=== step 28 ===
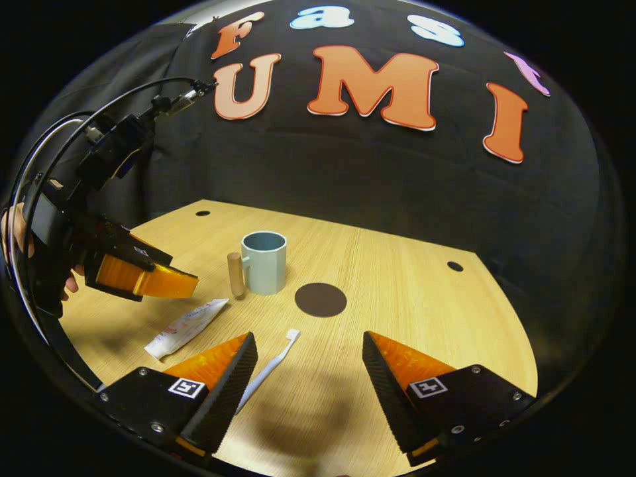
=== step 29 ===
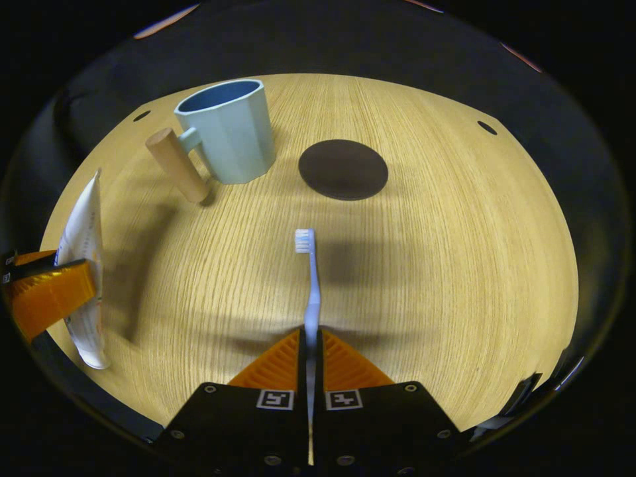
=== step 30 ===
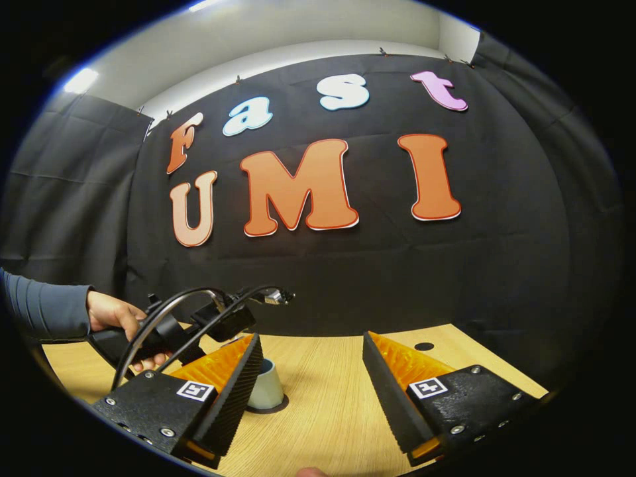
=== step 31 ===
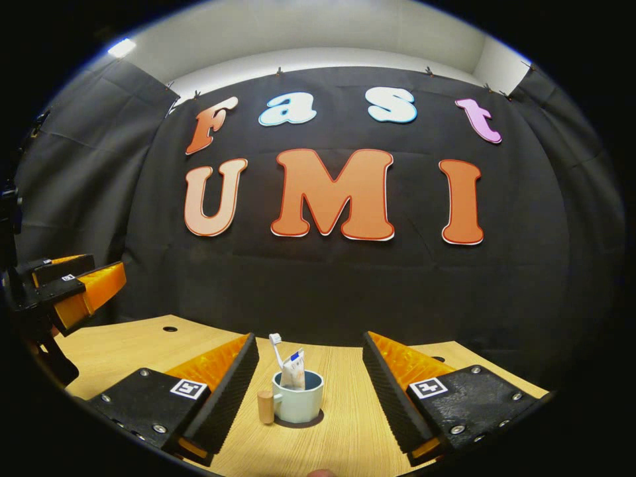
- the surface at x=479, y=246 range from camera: 526 mm
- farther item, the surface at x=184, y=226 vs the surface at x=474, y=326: the surface at x=184, y=226
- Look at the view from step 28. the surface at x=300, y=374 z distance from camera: 212 mm
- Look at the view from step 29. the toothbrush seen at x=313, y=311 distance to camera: 149 mm
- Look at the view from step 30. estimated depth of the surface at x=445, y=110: 508 mm
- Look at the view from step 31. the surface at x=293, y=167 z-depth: 653 mm
